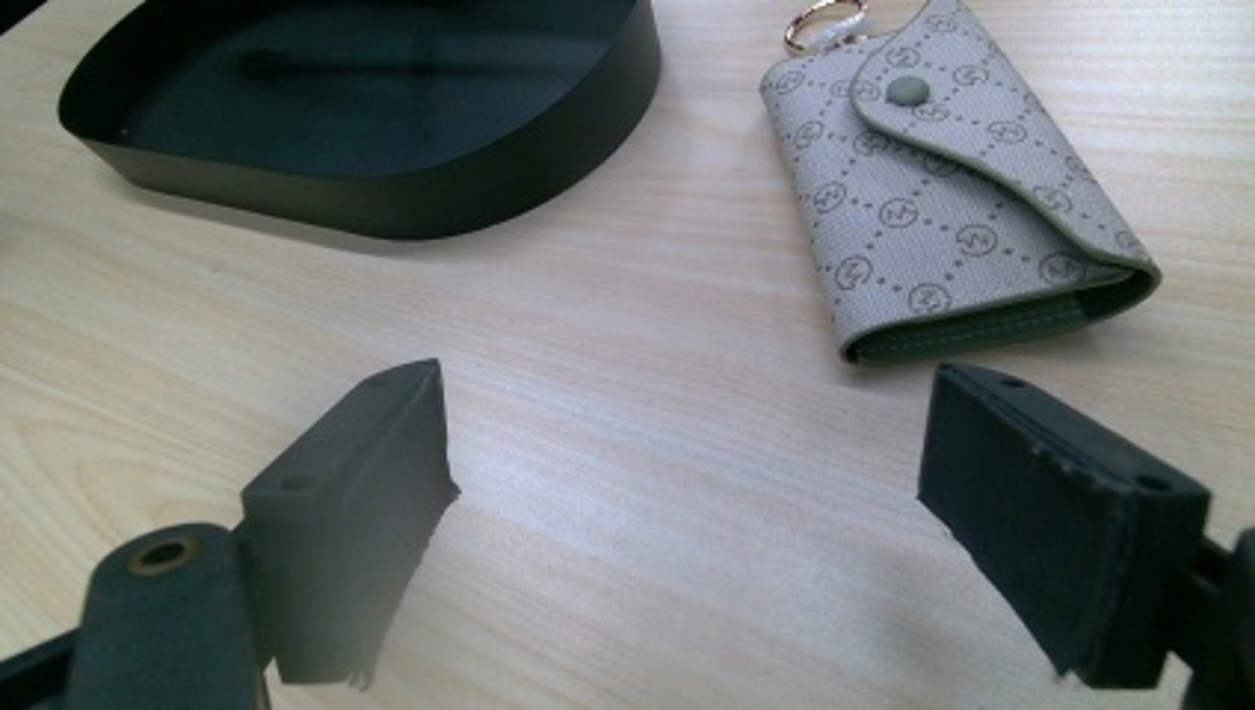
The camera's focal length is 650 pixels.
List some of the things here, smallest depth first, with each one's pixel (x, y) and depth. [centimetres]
1. beige patterned key wallet: [942, 205], 15.0 cm
2. black oval tray: [386, 119], 26.5 cm

